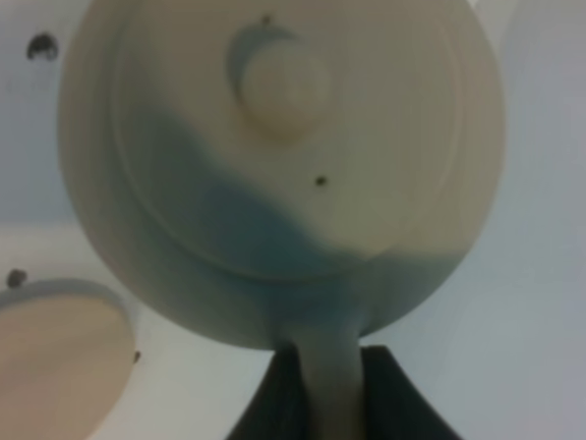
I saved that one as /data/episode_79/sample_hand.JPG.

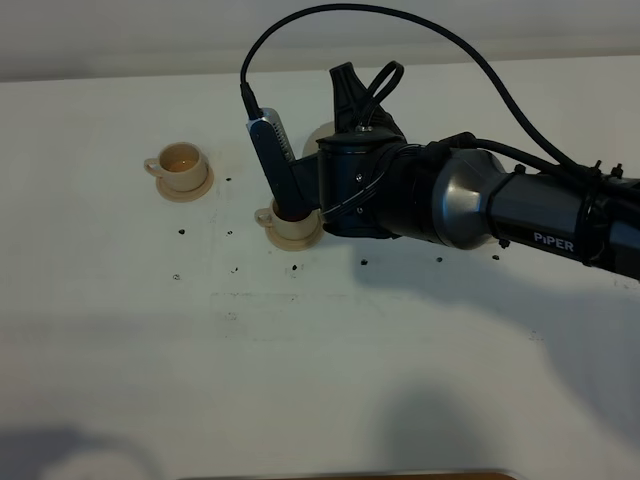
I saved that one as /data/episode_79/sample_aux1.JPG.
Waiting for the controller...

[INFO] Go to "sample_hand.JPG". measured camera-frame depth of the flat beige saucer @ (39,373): 0.263 metres
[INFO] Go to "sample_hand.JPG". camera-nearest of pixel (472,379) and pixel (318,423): pixel (318,423)
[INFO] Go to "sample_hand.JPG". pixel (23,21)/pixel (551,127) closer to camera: pixel (23,21)
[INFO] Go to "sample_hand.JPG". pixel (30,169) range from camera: 0.218 metres
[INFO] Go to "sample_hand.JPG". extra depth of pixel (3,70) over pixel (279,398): 0.098 metres
